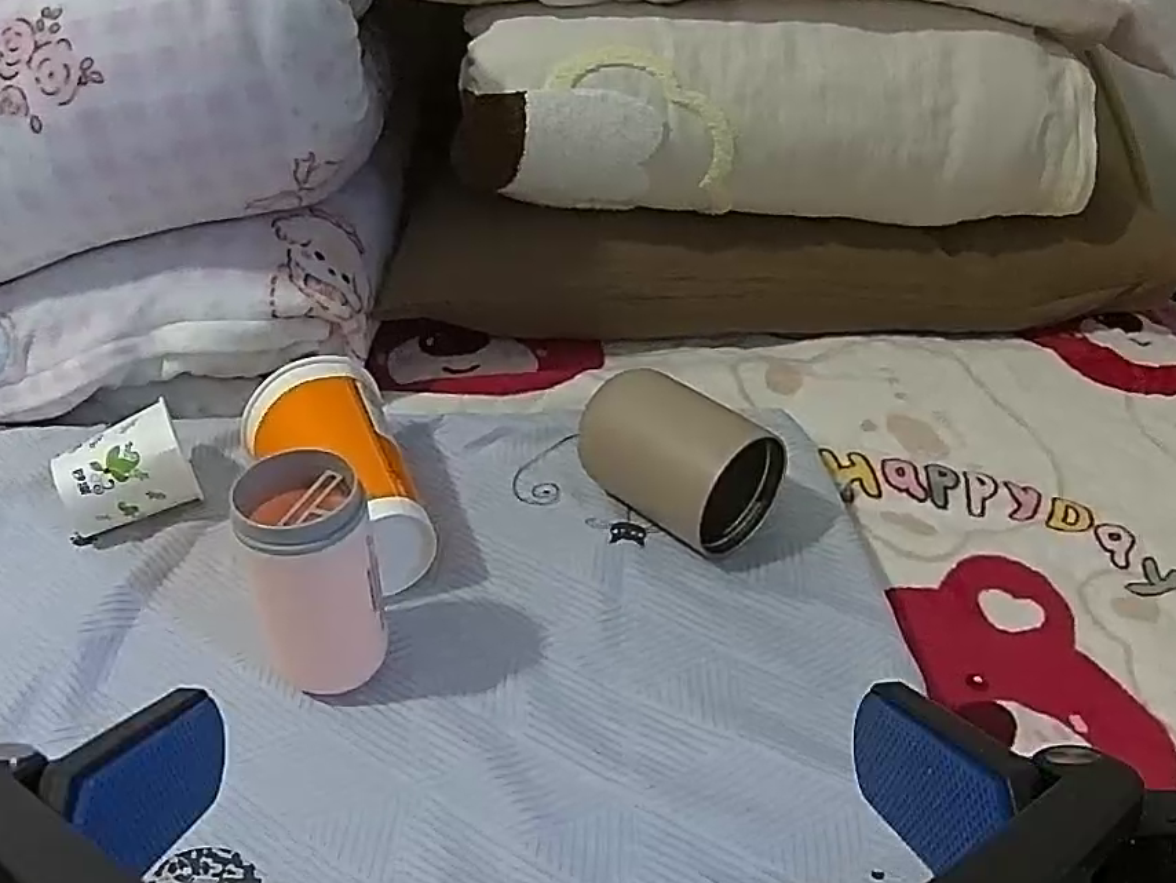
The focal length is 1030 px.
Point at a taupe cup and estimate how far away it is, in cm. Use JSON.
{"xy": [679, 458], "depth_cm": 56.3}
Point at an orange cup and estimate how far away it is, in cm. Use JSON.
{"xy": [320, 401], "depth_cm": 59.3}
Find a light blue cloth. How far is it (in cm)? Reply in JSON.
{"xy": [595, 762], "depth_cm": 47.4}
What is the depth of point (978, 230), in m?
0.766
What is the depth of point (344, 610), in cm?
47.0
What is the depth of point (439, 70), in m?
0.793
